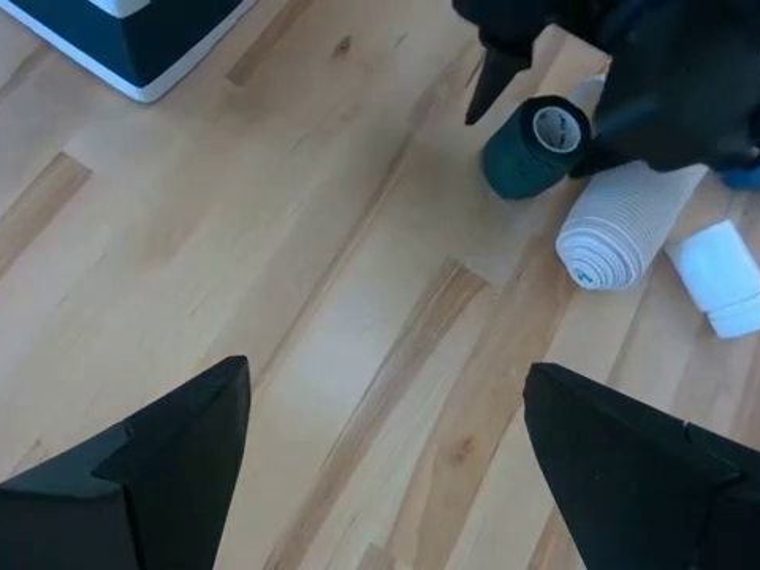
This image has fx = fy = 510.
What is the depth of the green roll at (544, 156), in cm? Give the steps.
True span ~ 5.0 cm
Endpoints: (505, 122), (567, 177)
Span in the image = sqrt((567 - 505)**2 + (177 - 122)**2) = 83 px
Distance from the camera = focal length * true span / span in the image = 510 * 5.0 / 83 = 30.7 cm
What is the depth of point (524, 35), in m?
0.23
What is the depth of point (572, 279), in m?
0.34
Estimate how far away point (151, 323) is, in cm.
27.9
